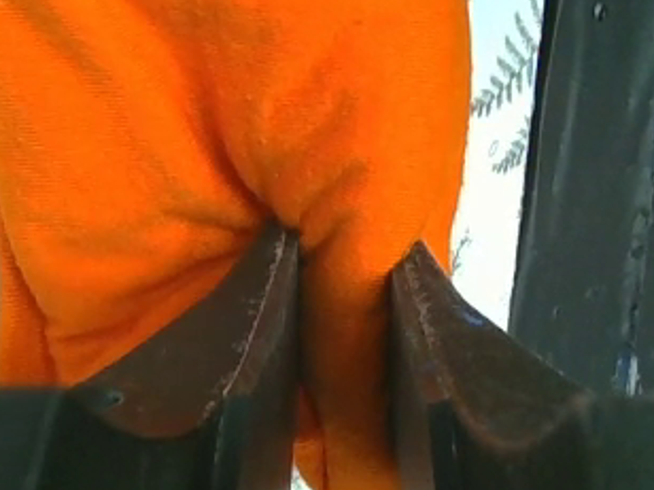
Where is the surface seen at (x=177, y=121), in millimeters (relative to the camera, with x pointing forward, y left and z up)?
(125, 23, 19)

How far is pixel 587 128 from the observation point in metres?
0.254

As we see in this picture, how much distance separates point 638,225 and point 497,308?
0.256 ft

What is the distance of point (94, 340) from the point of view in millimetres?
141

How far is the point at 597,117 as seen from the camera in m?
0.257

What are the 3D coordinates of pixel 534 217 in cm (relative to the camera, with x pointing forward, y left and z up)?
(24.2, -6.0, 0.8)

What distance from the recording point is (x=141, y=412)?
7.3 centimetres

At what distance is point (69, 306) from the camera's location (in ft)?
0.448

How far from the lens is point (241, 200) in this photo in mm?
132

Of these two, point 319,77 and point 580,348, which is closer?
point 319,77

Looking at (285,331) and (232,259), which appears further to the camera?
(232,259)

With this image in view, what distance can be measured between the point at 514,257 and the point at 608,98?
0.215 feet

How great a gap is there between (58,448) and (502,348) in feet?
0.212

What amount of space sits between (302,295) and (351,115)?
30mm

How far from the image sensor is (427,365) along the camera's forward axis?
89mm

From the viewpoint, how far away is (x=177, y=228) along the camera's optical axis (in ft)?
0.434

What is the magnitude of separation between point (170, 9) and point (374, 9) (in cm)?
2.9

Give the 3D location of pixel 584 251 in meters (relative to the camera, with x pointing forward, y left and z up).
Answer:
(0.262, -0.081, -0.002)

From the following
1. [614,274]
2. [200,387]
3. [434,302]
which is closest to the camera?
[200,387]

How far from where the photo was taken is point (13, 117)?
12.3 centimetres

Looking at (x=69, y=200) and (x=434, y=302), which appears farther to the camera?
(x=69, y=200)

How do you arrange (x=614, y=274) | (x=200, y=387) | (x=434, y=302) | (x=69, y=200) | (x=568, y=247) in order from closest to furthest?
(x=200, y=387), (x=434, y=302), (x=69, y=200), (x=568, y=247), (x=614, y=274)
